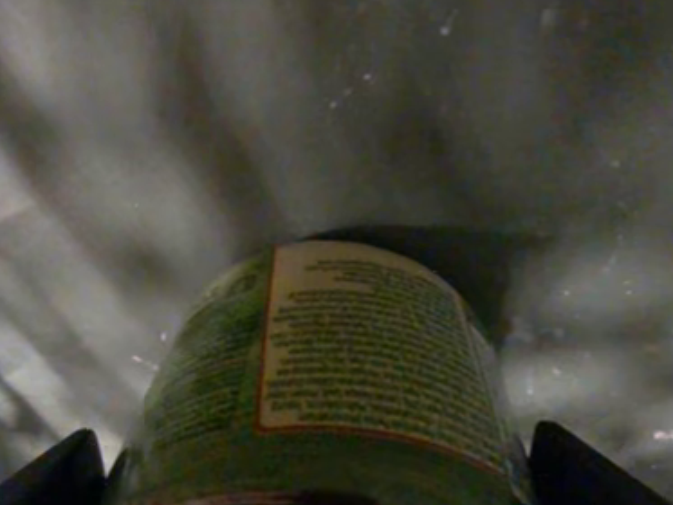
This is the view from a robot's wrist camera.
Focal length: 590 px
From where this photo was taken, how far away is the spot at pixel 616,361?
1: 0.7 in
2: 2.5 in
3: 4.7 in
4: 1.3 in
3: 4.7 in
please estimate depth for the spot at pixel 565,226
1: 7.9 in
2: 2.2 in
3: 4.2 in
3: 4.2 in
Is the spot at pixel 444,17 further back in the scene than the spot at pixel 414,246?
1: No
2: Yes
1: No
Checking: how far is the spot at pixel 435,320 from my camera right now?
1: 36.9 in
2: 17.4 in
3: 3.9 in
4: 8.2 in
3: 3.9 in
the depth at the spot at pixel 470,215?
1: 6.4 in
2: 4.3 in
2: 4.3 in
